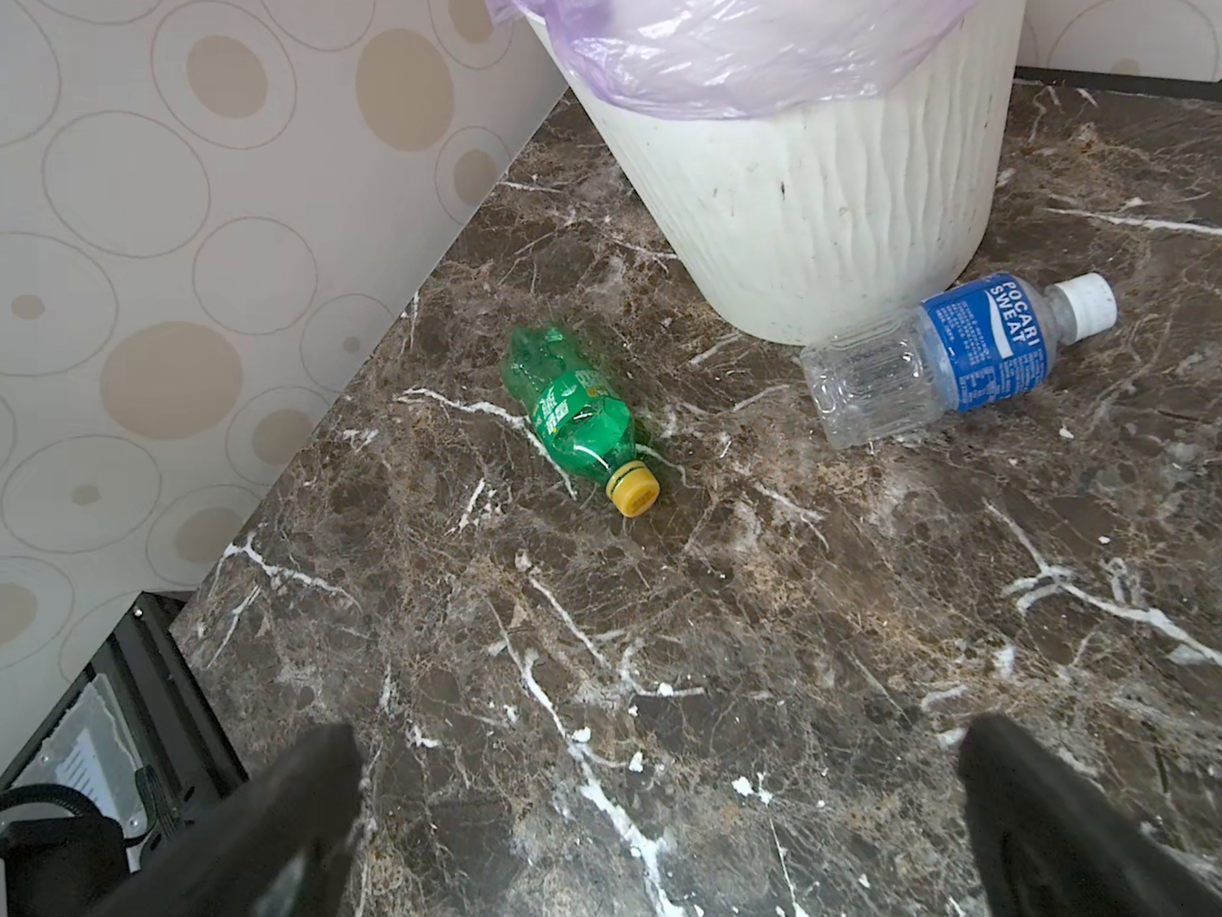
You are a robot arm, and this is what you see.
- Versus the yellow cap at <634, 489>, is the white cap at <1091, 296> further right or further left in the image?
= right
- Is the bottle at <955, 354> narrow enough to fit between fingers with a 1 inch opening?
= Nope.
- Left or right: which way does the bottle travel to reach the yellow cap at <634, 489> in this shot?
= left
- The yellow cap at <634, 489> stays where it is. Does the white cap at <1091, 296> need to move up or down in the image to get there?
= down
